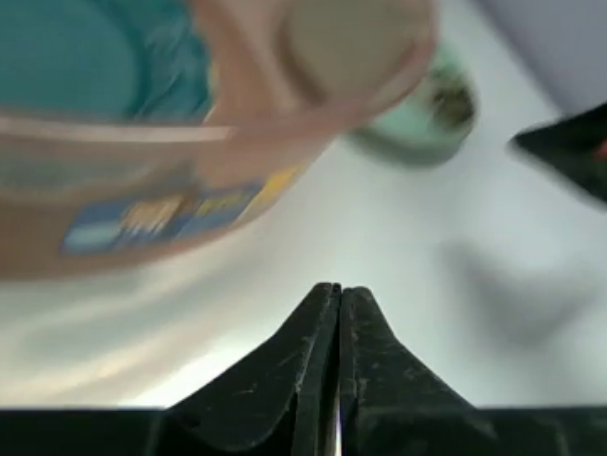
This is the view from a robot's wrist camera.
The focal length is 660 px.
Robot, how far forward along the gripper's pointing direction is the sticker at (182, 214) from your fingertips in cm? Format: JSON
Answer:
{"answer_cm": 13.5}
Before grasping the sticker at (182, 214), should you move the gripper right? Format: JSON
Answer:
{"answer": false}
